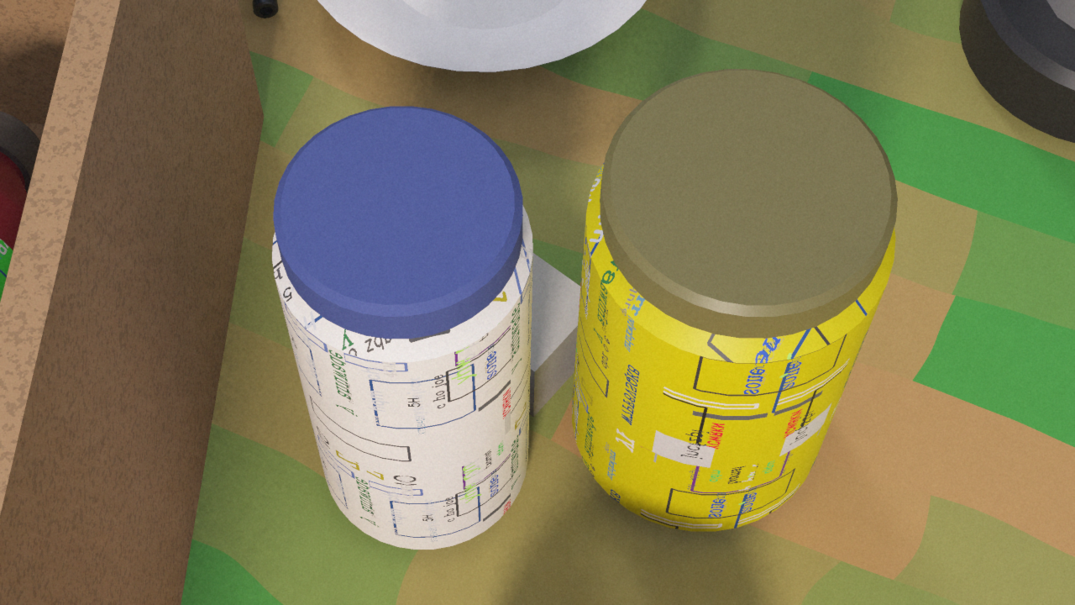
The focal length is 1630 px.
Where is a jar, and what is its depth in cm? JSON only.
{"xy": [726, 293], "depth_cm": 39.0}
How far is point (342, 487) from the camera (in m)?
0.480
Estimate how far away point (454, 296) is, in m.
0.376
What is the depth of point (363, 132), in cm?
39.7
